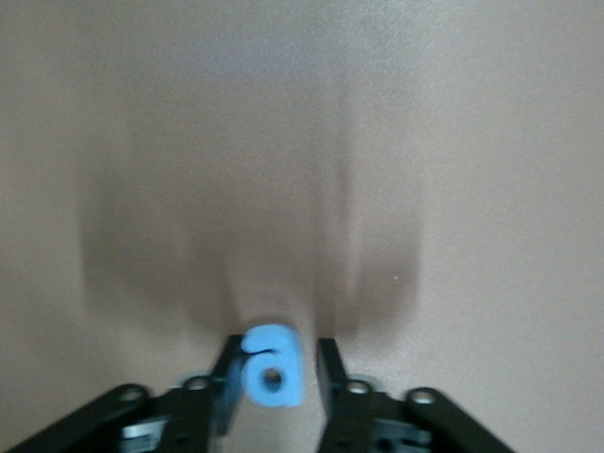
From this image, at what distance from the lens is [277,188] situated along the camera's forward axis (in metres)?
0.15

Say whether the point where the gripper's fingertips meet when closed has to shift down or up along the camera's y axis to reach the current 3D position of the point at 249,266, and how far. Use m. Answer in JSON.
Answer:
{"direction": "up", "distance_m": 0.047}

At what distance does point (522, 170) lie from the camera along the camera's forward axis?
14.1cm

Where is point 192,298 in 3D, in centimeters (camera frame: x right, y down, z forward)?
(-4.7, 2.9, 15.3)

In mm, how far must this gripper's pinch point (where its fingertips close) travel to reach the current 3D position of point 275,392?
23

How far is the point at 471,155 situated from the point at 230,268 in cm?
10.6

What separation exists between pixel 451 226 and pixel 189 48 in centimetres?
12.4

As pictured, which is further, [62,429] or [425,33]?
[425,33]

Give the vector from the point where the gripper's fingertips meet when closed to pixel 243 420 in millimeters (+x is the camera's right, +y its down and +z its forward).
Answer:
(-16, 21, -5)

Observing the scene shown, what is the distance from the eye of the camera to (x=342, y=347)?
15.3 centimetres

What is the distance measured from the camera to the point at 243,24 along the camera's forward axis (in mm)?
139

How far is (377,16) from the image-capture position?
0.14 m

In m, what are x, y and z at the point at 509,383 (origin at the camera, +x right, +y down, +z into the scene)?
(0.086, 0.064, 0.153)

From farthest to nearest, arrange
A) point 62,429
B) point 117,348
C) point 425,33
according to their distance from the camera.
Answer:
point 117,348 → point 425,33 → point 62,429

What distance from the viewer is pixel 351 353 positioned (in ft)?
0.50

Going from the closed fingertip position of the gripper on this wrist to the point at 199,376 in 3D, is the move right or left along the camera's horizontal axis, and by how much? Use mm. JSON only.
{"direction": "left", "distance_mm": 26}

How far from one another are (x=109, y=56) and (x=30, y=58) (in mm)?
32

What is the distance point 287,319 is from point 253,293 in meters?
0.02

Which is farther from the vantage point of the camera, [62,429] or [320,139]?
[320,139]

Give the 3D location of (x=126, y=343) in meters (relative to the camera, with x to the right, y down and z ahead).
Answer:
(-0.077, 0.049, 0.157)

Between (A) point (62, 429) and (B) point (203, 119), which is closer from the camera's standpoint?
(A) point (62, 429)

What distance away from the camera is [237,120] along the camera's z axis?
0.470 ft

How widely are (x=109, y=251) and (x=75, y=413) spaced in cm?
6.8

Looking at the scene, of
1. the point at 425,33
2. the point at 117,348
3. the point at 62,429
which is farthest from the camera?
the point at 117,348

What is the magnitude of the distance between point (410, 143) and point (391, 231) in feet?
0.12

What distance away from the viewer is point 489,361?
0.15 metres

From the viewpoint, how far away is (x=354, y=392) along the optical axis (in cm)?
11.5
